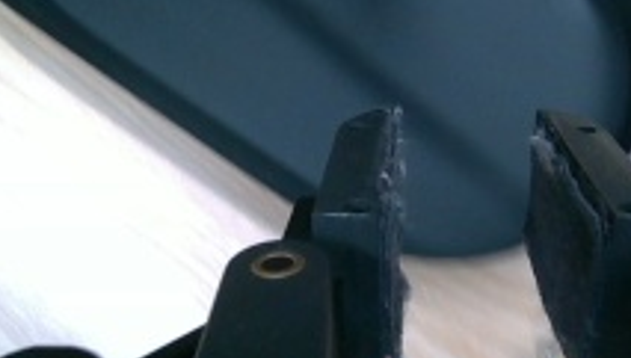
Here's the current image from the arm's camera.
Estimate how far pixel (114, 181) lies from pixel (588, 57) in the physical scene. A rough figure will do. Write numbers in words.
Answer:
Nineteen centimetres.
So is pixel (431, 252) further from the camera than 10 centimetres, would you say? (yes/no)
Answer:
Yes.
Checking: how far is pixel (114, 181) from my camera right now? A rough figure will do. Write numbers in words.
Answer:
Twenty-six centimetres.
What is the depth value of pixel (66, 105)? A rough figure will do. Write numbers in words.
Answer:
Twenty-seven centimetres.
